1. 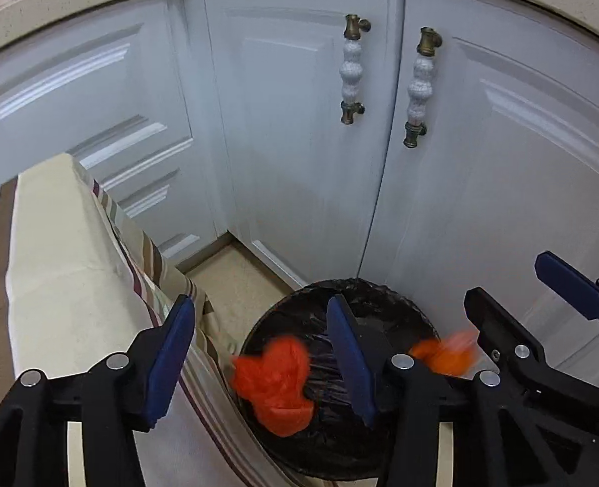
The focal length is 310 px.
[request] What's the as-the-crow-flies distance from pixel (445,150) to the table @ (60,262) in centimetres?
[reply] 34.4 centimetres.
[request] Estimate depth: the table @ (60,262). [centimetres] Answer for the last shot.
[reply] 16.5 centimetres.
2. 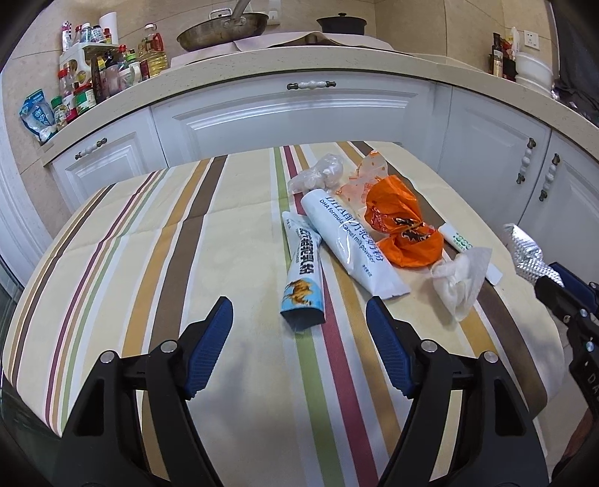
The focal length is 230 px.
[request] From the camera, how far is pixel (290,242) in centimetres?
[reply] 21.6 centimetres.
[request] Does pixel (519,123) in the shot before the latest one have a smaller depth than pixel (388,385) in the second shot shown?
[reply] No.
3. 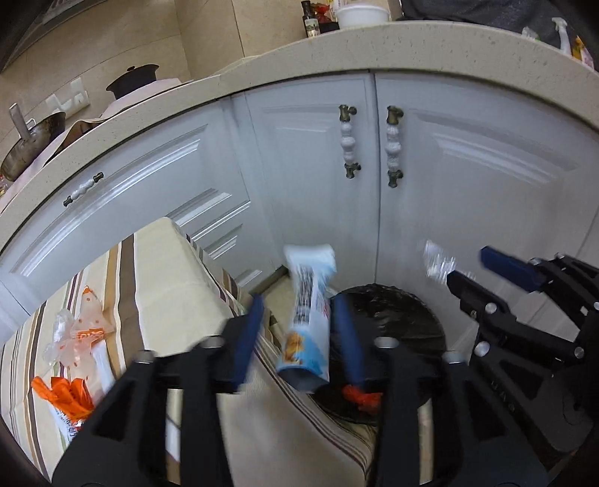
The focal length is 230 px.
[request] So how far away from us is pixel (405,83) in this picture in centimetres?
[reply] 21.8 centimetres.
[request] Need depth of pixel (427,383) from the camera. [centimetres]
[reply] 6.1 centimetres.
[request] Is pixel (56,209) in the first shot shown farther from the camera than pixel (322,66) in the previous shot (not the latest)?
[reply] No.
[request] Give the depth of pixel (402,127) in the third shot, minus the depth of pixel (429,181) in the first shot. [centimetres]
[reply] -4.7 centimetres.
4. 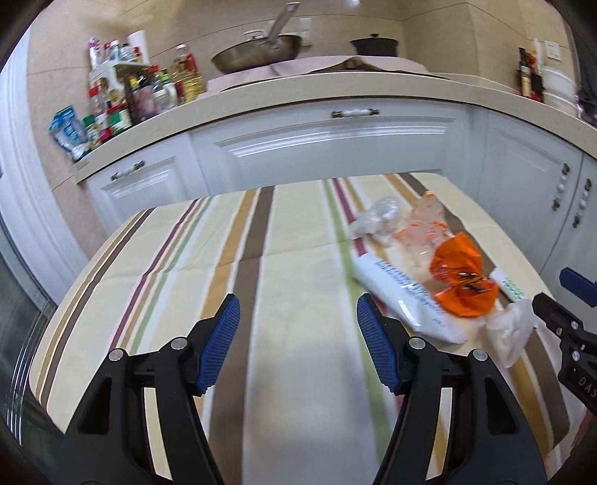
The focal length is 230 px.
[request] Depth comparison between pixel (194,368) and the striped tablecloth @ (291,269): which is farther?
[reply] The striped tablecloth @ (291,269).
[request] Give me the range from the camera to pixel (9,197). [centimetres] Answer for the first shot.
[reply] 21.8 centimetres.
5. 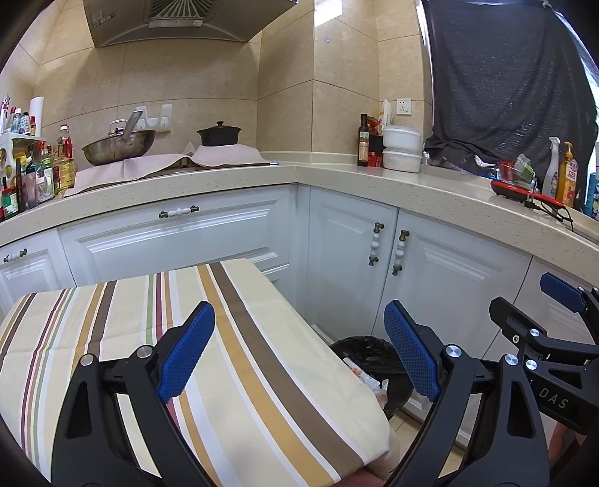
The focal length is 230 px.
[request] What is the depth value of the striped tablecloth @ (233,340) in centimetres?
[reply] 32.1 centimetres.
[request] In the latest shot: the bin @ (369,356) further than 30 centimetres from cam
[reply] Yes.
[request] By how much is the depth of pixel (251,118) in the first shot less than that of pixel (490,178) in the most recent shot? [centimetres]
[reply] 21.5 centimetres.
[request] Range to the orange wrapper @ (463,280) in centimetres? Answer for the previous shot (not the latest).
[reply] 16.5 centimetres.
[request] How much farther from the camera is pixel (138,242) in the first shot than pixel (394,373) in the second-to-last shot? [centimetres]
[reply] 32.8 centimetres.
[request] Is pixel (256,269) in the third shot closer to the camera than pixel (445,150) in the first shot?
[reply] No.
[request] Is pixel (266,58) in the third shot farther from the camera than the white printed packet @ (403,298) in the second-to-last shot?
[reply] Yes.
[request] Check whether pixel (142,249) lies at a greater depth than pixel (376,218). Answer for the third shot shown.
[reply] No.
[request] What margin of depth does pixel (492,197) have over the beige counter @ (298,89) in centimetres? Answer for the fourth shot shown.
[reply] 9.6 centimetres.
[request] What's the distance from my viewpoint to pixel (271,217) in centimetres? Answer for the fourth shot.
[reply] 36.5 centimetres.
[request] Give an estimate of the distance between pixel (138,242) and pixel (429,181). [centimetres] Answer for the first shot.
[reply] 38.1 centimetres.
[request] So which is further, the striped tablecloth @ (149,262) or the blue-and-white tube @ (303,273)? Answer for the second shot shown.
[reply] The striped tablecloth.
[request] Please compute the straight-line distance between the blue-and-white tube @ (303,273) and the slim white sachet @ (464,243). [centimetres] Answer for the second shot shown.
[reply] 17.4 centimetres.
